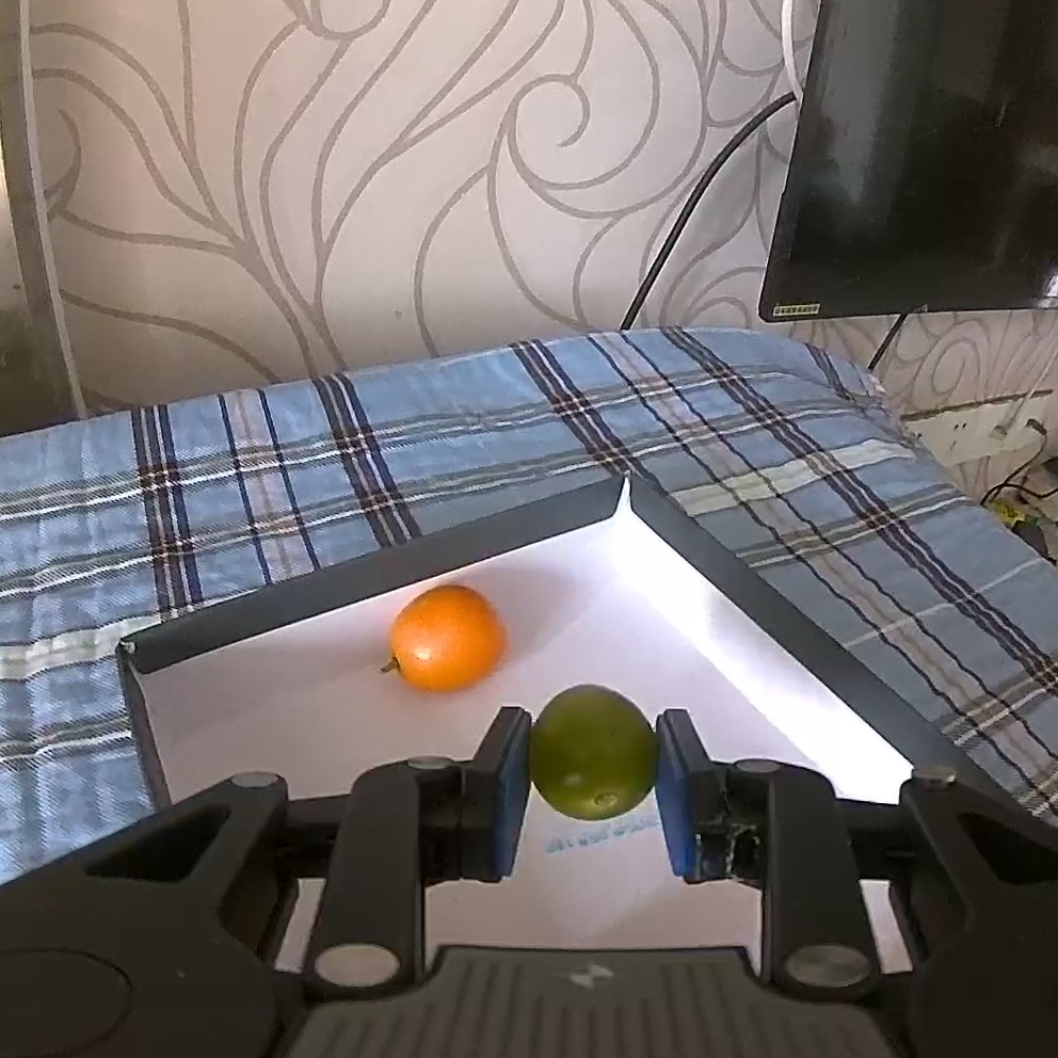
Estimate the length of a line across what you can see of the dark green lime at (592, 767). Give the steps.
Real span ≈ 2.5 cm
Edges: (592, 685), (592, 819)
Span in pixels = 819 - 685 = 134 px
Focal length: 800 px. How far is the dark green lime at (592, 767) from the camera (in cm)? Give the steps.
Distance from the camera = focal length × real span / span in pixels = 800 × 2.5 / 134 = 14.9 cm
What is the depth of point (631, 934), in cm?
18.1
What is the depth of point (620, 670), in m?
0.25
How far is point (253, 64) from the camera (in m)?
0.35
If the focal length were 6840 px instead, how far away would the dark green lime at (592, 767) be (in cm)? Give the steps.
Distance from the camera = focal length × real span / span in pixels = 6840 × 2.5 / 134 = 127.6 cm
